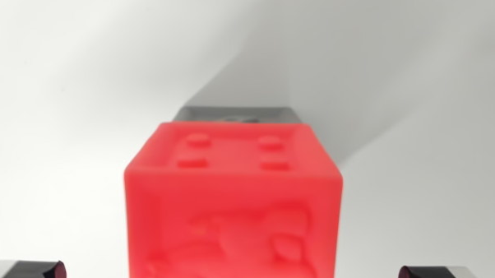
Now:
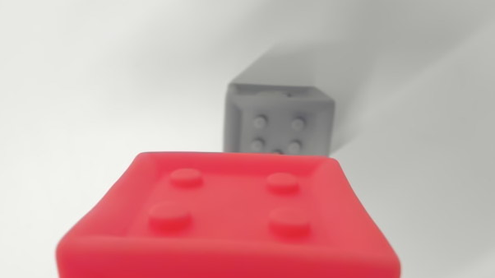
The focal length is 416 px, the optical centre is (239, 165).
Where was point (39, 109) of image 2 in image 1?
out of view
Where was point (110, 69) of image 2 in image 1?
[30, 96]
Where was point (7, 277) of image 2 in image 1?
out of view
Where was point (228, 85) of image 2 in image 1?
[181, 109]
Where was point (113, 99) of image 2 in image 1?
[38, 133]
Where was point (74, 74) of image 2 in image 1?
out of view
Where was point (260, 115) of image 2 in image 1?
hidden
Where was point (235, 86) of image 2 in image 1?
[188, 109]
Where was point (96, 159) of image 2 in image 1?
[24, 207]
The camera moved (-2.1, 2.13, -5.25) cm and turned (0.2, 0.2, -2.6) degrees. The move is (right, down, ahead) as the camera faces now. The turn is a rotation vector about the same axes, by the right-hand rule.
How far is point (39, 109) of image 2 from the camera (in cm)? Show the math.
Match in image 1: out of view, so can't triangulate
Depth by eye ≈ 25.9 cm
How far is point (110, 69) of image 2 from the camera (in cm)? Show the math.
Match in image 1: (30, 96)
Lens distortion: small
With the camera's turn undone = (30, 96) rotated by (-0.2, -0.2, 2.6) degrees = (32, 88)
Disparity in x = 32 − 110 = -78 px
Pixels from centre = 32 − 239 = -207 px
Depth = (focal length × move right − pixels from centre × move ahead) ÷ disparity = (416 × (-2.1) − (-207) × (-5.25)) ÷ (-78) = (-873.6 − 1086.75) ÷ (-78) = -1960.35 ÷ (-78) = 25.1 cm
